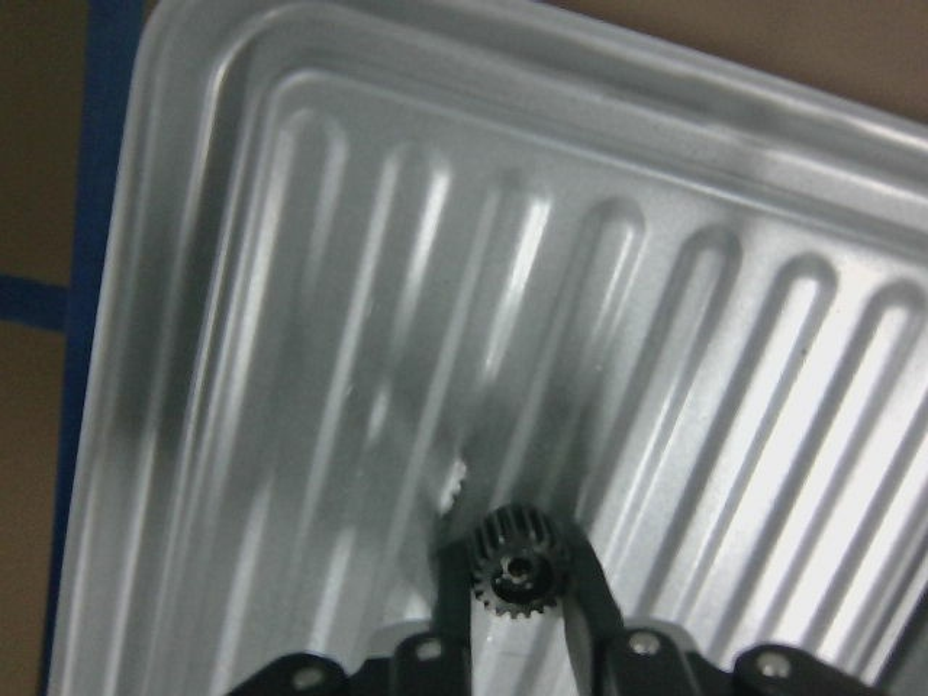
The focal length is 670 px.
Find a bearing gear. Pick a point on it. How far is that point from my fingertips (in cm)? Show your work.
Where the fingertips would meet: pixel (517, 595), depth ~ 16.0 cm
Bearing gear: pixel (519, 558), depth ~ 14.4 cm
Forward = object depth - fingertip depth = 14.4 - 16.0 = -1.6 cm
Right of the fingertips ~ -0.1 cm
Down from the fingertips ~ -1.4 cm
Total distance = sqrt(forward**2 + right**2 + down**2) = sqrt((-1.6)**2 + (-0.1)**2 + (-1.4)**2) = 2.1 cm
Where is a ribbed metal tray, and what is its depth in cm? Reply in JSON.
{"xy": [556, 260], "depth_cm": 13.3}
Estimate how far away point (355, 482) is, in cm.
14.6
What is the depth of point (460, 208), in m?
0.13
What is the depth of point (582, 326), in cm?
13.7
